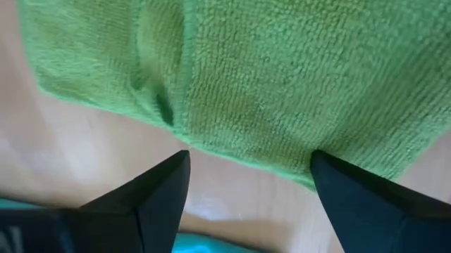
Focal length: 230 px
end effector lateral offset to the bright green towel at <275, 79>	0.010 metres to the right
